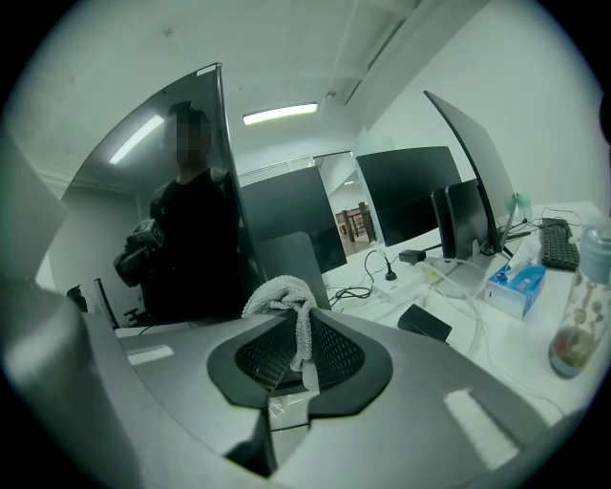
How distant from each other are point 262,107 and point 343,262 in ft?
11.307

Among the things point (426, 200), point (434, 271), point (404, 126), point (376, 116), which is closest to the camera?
point (434, 271)

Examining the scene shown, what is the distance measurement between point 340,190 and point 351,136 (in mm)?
1331

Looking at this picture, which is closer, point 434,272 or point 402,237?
point 434,272

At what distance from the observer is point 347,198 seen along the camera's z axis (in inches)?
111.85

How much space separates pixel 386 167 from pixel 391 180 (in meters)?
0.055

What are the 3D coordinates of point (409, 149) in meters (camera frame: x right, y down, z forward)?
(0.455, -0.396, 0.492)

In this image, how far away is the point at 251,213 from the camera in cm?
47.3

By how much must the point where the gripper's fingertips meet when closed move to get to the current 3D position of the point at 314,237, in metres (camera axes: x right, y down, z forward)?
(0.037, -0.060, 0.378)

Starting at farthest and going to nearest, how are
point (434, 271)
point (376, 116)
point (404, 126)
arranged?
1. point (376, 116)
2. point (404, 126)
3. point (434, 271)

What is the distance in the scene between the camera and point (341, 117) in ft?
8.716

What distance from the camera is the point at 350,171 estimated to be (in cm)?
277.2

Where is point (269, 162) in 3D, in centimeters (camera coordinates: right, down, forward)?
(-68.5, -146.4, 252.7)

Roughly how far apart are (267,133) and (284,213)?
2.949m

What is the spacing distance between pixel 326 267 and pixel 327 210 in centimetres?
19.7

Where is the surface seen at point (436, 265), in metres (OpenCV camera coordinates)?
(0.405, 0.079, 0.351)

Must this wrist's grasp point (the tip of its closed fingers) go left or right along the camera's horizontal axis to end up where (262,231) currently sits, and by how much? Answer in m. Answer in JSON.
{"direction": "left", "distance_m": 0.140}

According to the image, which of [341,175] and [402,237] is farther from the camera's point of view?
[341,175]

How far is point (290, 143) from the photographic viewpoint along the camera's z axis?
2.556m

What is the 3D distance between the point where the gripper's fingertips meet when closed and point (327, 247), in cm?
38.9

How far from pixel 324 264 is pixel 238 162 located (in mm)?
2854

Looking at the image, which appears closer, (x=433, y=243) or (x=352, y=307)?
(x=352, y=307)

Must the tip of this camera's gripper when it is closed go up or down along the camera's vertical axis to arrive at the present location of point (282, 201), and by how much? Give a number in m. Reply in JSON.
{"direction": "up", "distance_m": 0.184}

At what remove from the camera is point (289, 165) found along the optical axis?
258.0cm

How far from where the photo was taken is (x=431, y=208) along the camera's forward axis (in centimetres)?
48.0

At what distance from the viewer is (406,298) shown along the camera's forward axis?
0.333m

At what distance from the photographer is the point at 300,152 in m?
2.591
